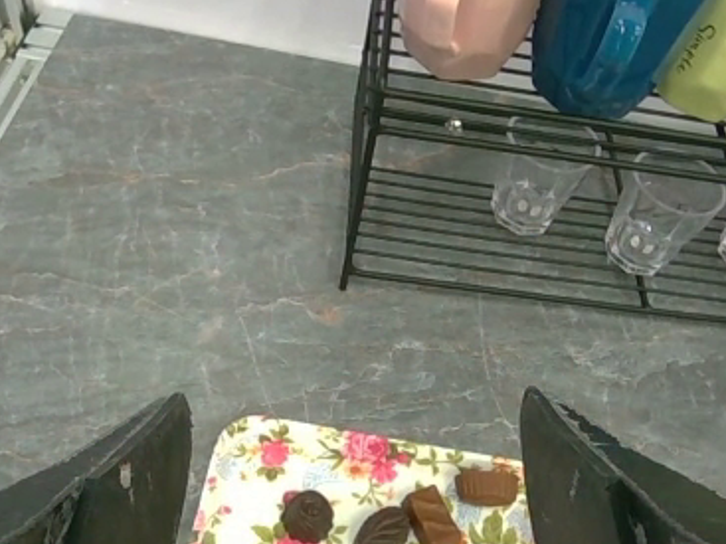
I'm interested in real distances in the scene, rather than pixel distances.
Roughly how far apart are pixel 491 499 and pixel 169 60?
17.32 inches

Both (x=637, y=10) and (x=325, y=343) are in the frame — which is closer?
(x=637, y=10)

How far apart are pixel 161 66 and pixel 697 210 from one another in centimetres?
42.7

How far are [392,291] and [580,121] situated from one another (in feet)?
0.558

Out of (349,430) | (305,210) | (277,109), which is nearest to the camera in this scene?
(349,430)

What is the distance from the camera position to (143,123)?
59.9 cm

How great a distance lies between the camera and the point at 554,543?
121 mm

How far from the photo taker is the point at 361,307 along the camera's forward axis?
52.0 cm

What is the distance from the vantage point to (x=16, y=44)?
678mm

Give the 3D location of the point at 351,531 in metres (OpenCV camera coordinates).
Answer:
(-0.007, 0.143, 0.420)

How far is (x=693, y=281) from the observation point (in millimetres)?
570

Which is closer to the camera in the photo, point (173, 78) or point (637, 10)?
point (637, 10)

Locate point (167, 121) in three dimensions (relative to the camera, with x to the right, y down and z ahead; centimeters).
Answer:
(-15.1, -11.5, 60.4)

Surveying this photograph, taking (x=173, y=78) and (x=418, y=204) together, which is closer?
(x=418, y=204)

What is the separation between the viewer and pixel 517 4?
39.9 centimetres

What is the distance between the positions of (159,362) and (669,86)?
0.344m

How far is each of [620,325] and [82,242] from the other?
374 mm

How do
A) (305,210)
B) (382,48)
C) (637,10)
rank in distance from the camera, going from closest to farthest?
(637,10) < (382,48) < (305,210)

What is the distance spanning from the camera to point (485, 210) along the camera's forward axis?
0.586 meters

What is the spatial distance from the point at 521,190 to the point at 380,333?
0.472 feet

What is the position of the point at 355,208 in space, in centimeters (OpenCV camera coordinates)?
(-0.5, -3.8, 47.5)

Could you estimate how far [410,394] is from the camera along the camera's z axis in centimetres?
48.4

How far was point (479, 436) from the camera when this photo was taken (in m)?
0.472
